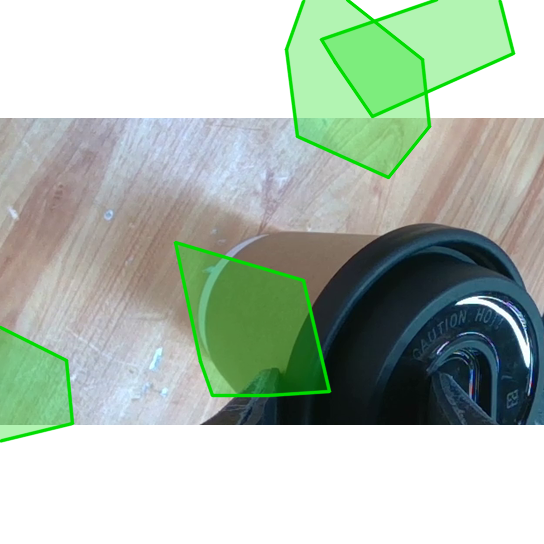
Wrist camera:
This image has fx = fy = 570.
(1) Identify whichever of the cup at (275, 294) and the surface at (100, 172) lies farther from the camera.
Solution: the surface at (100, 172)
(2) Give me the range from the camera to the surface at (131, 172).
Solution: roughly 19.7 cm
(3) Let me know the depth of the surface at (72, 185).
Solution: roughly 18.9 cm
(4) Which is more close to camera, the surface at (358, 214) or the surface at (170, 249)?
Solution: the surface at (170, 249)
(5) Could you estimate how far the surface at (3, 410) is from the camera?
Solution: roughly 19.1 cm
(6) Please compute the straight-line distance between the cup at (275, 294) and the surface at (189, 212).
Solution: roughly 6.4 cm
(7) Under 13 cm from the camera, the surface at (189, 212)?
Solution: nope
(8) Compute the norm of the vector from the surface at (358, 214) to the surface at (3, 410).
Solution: roughly 15.2 cm
